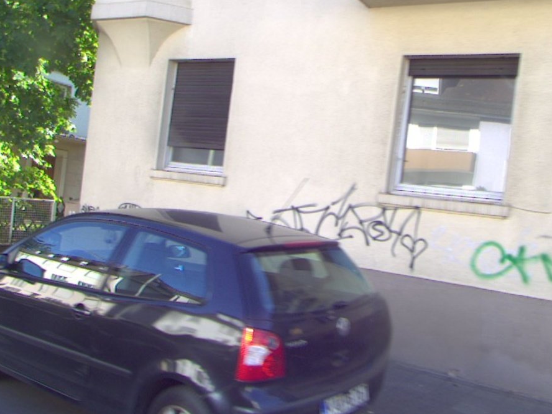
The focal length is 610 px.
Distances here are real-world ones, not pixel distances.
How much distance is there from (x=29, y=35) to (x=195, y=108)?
2.63m

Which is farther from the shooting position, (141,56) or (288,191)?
(141,56)

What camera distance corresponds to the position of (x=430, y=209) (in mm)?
6566

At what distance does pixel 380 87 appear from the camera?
7.01 metres

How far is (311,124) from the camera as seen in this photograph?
24.5ft

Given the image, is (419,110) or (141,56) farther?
(419,110)

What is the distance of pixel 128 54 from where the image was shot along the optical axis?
30.2 ft

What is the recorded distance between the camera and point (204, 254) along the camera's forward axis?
3.60 metres

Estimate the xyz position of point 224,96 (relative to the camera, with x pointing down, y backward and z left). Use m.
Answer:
(-1.44, -8.42, 0.70)

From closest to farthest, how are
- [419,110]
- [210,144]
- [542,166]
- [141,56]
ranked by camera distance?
[542,166] → [210,144] → [141,56] → [419,110]

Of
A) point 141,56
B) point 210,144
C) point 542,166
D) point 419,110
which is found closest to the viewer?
point 542,166

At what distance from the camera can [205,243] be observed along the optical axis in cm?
367

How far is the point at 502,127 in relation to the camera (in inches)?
436

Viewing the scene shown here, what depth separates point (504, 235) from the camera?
6180 mm

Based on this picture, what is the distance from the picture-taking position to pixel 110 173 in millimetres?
9377

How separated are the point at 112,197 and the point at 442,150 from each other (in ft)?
19.6

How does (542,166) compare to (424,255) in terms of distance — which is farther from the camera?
(424,255)

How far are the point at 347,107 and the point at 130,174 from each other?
3.58m

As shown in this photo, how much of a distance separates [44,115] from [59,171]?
11.9 metres

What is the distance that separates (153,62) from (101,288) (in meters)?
5.01

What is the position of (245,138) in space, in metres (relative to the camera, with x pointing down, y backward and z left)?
(-0.85, -8.03, 0.39)

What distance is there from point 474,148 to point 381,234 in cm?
470

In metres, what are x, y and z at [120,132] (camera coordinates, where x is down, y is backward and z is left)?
(-1.06, -9.33, 2.31)
